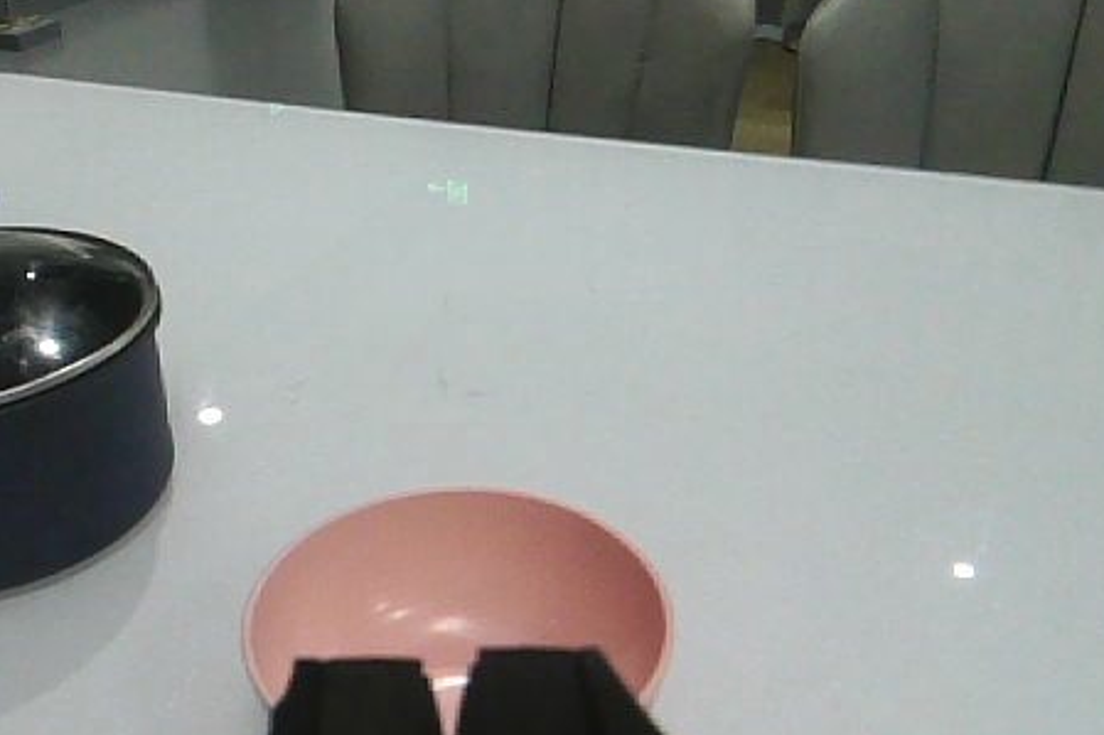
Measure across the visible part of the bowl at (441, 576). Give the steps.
True size ≈ 13.2 cm
Edges: (247, 612), (670, 612)
Apparent size = 670 - 247 = 423 px
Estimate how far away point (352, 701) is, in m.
0.100
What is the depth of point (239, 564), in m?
0.497
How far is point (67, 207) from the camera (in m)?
0.854
